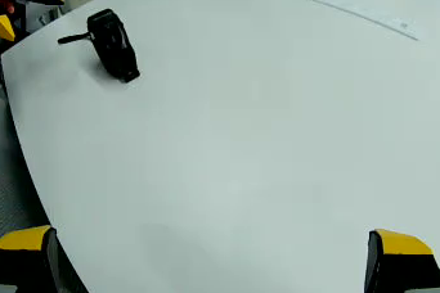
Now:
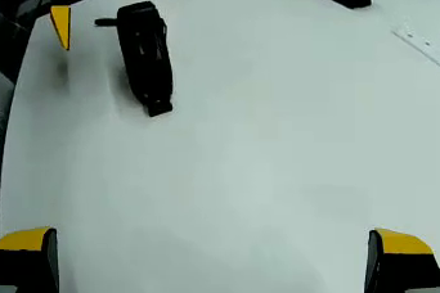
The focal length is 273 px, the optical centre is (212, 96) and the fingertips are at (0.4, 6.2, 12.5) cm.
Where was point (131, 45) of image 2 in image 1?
[102, 40]
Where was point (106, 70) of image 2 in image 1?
[82, 67]
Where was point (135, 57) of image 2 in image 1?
[107, 46]
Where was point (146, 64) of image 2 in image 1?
[115, 53]
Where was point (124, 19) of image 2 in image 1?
[92, 25]
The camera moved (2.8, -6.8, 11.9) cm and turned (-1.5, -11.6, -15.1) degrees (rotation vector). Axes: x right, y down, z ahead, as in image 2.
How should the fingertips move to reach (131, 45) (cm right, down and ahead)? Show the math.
Same point in image 1: (102, 40)
Lens distortion: too large to triangulate
Depth by eye: about 25.5 cm
Right of the camera: about -7.8 cm
Down from the camera: about -5.0 cm
From the fingertips = (right, down, depth) - fingertips = (-7.8, -5.0, 25.5) - (0.4, 6.2, 12.5) = (-8.2, -11.2, 13.0) cm
If I closed now, would that point be between the fingertips? no
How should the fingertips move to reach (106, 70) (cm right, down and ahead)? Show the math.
Same point in image 1: (82, 67)
Lens distortion: too large to triangulate
Depth by eye: about 31.7 cm
Right of the camera: about -13.0 cm
Down from the camera: about -3.3 cm
From the fingertips = (right, down, depth) - fingertips = (-13.0, -3.3, 31.7) - (0.4, 6.2, 12.5) = (-13.4, -9.5, 19.2) cm
If I closed now, would that point be between the fingertips? no
